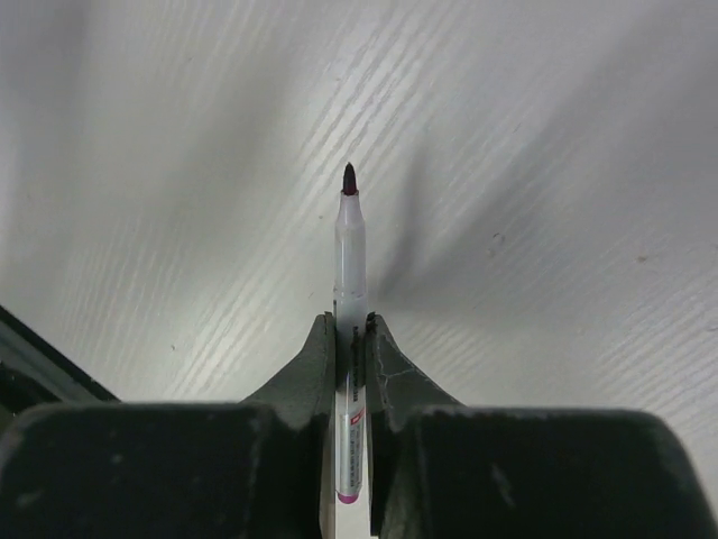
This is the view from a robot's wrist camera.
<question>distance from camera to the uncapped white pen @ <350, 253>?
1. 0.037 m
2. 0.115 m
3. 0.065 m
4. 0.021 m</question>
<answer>2. 0.115 m</answer>
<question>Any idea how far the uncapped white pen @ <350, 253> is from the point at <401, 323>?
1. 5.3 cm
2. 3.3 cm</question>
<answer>1. 5.3 cm</answer>
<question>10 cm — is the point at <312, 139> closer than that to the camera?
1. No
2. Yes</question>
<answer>1. No</answer>
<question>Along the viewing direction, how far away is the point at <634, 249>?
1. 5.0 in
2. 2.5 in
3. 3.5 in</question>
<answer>1. 5.0 in</answer>
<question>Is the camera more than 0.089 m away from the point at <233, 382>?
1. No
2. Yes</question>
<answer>2. Yes</answer>
